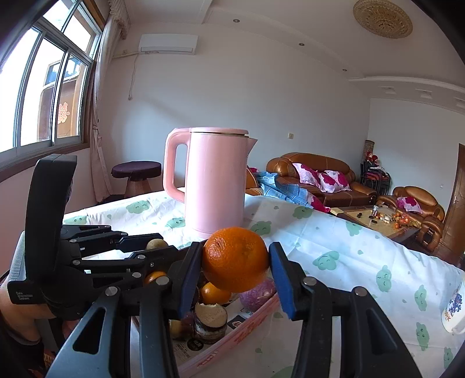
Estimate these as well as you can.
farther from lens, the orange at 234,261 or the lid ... The lid.
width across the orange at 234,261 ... 0.043 meters.
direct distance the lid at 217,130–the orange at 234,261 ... 0.260 meters.
